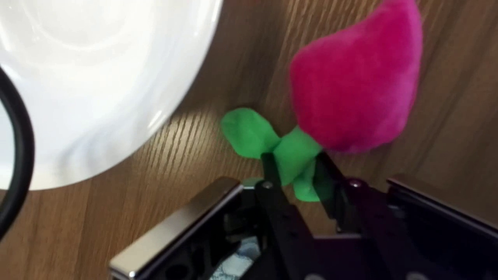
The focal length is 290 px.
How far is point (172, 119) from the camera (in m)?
0.187
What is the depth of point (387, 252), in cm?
8.0
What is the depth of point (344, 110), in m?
0.136
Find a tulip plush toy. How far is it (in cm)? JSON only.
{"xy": [355, 69], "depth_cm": 13.0}
